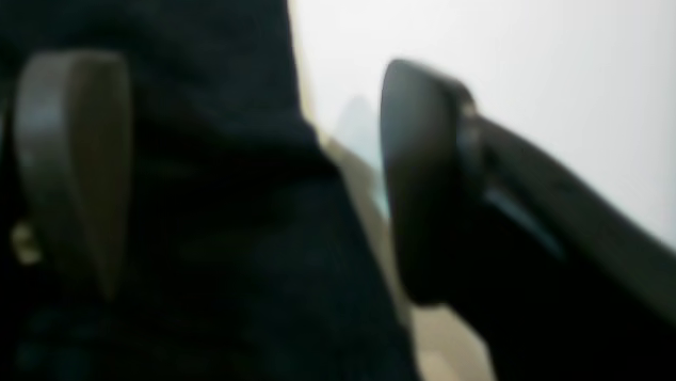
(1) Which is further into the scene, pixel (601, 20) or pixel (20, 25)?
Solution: pixel (601, 20)
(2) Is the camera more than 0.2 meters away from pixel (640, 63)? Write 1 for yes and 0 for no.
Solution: 0
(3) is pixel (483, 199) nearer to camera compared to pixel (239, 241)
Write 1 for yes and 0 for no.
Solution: 1
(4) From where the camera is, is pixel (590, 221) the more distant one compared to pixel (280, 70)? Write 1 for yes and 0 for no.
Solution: 0
